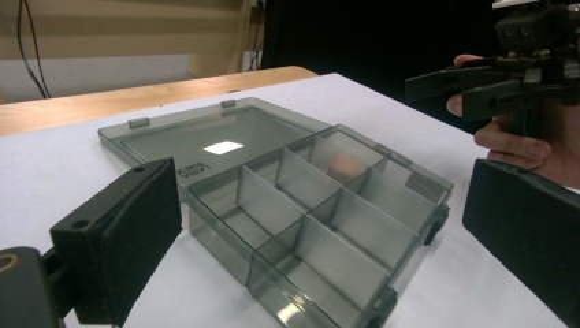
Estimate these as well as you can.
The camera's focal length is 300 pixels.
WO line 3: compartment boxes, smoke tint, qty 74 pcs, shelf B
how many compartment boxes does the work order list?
The work order lists 74 pcs of compartment boxes.
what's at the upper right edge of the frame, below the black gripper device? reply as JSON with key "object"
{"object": "human hand"}
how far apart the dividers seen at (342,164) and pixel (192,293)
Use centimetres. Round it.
~17 centimeters
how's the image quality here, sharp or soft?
A bit soft and grainy
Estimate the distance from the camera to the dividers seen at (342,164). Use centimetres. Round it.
~29 centimeters
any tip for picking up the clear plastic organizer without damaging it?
Grip the rigid side walls of the base rather than the open lid, so the hinge isn't strained.
